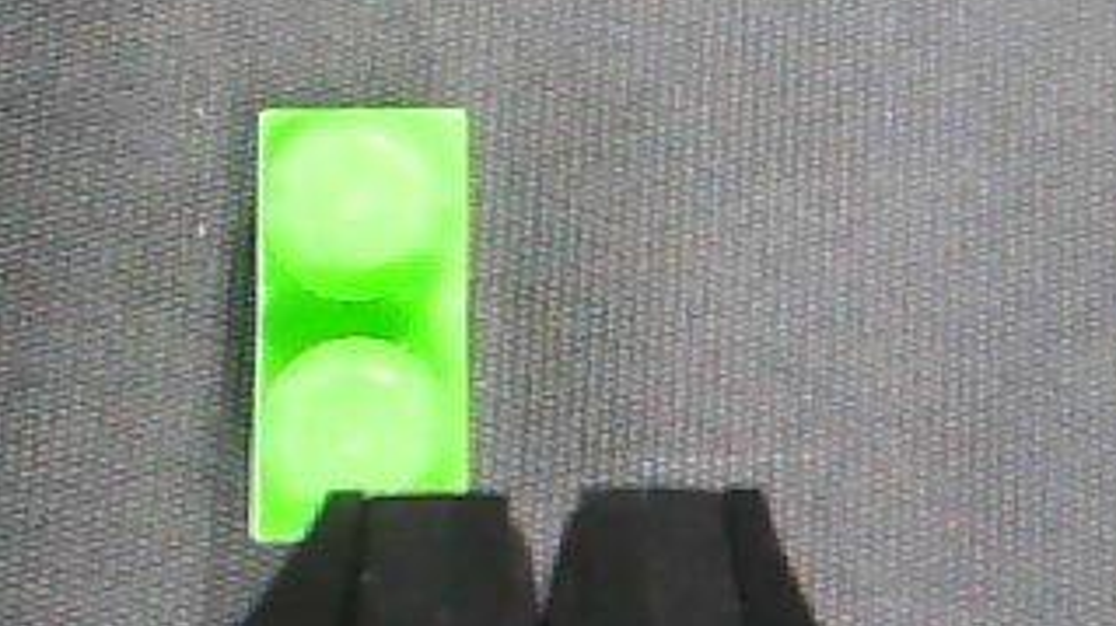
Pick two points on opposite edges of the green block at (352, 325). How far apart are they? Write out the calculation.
True span: about 2.9 cm
Opposite edges: (257, 325), (467, 325)
Span in pixels = 467 - 257 = 210 px
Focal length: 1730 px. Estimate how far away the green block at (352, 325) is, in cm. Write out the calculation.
Depth = focal length * true span / span in pixels = 1730 * 2.9 / 210 = 23.9 cm
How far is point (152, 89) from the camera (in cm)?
28.3
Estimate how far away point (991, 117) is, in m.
0.292
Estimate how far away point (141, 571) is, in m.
0.272
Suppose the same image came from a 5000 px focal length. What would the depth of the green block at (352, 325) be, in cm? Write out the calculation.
Depth = focal length * true span / span in pixels = 5000 * 2.9 / 210 = 69.0 cm
